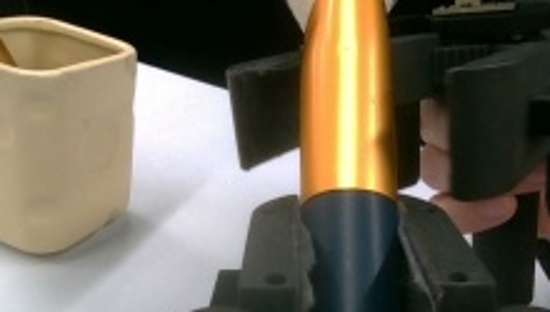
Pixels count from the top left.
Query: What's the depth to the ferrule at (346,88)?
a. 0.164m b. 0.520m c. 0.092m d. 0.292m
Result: c
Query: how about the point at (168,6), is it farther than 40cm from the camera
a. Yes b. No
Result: a
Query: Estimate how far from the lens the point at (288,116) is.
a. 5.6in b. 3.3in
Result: a
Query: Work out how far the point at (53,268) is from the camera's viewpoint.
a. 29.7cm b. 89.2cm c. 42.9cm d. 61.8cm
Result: a
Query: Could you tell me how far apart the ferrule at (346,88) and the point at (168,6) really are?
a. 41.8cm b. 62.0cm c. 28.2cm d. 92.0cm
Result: d
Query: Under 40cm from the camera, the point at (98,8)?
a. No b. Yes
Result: a
